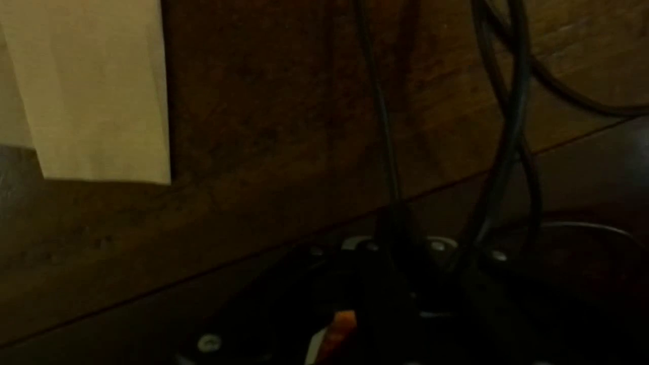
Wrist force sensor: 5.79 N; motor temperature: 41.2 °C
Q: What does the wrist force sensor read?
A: The wrist force sensor reads 5.79 N.
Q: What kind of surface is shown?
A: Dark brown wood
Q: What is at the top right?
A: Black cables
Q: Looking at this photo, what's the depth of the point at <103, 96>? Report lengths in cm. No need to be exact. Digits only.
A: 23
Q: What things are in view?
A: A flat tan item, black cables, dark gripper parts with screws
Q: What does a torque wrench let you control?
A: How tightly a fastener is turned
